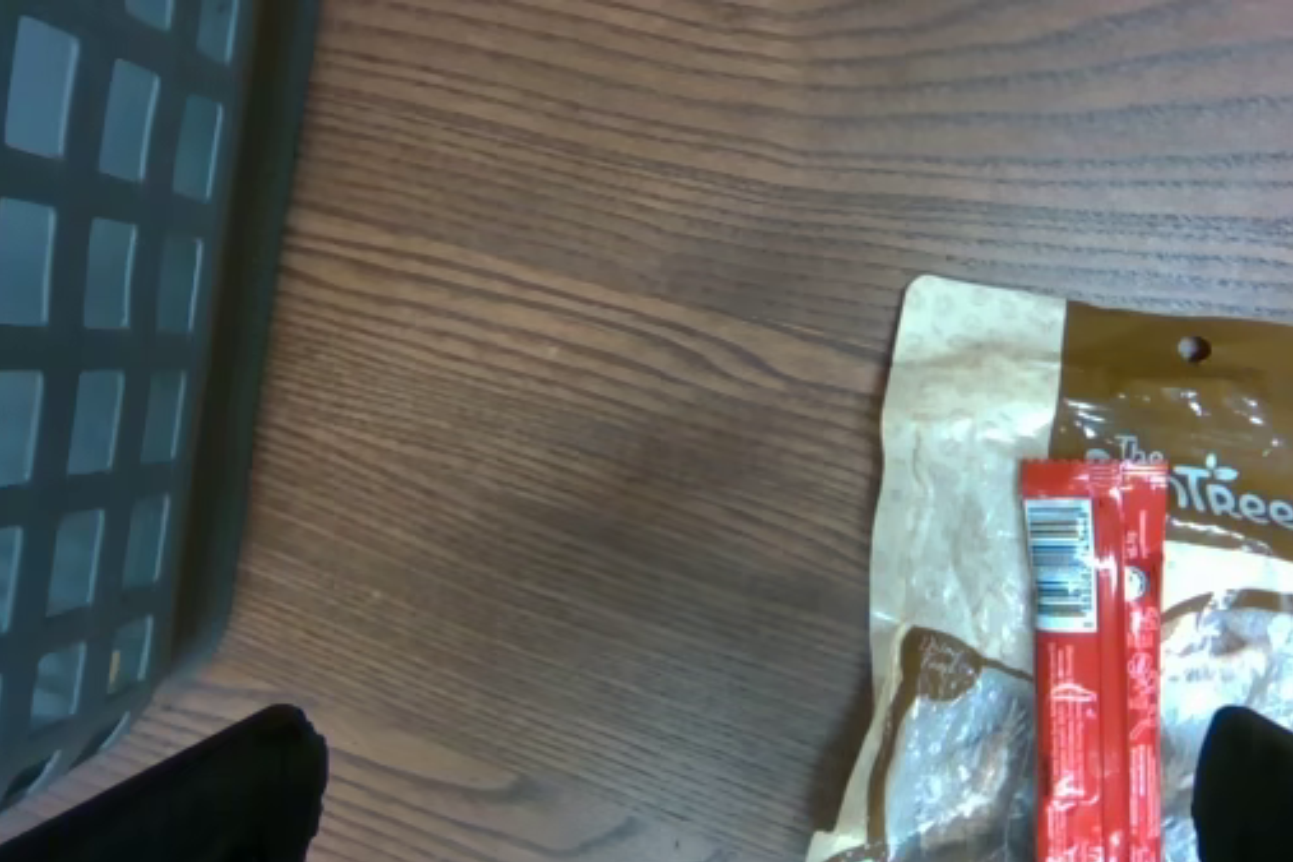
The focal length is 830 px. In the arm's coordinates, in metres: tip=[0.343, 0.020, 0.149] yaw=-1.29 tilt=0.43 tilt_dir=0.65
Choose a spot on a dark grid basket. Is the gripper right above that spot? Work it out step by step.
Dark grid basket: pixel (105, 215)
Going straight down, the gripper lands at: (828, 544)
Gap right in the image ≈ -0.163 m
Gap up in the image ≈ 0.084 m
Image right, in the arm's axes = (cos(yaw), sin(yaw)) = (cos(-1.29), sin(-1.29)) = (0.277, -0.961)
Image up, in the arm's axes = (-sin(yaw), cos(yaw)) = (0.961, 0.277)
Move = gap right × image right + gap up × image up = -0.163 × (0.277, -0.961) + 0.084 × (0.961, 0.277) = (0.036, 0.180) m
Target = tip + move = (0.343, 0.020) + (0.036, 0.180) = (0.379, 0.200) m
Distance to move = √(0.036² + 0.180²) = 0.184 m
Lined up (within 0.02 m)? 0.184 ≥ 0.02, so no
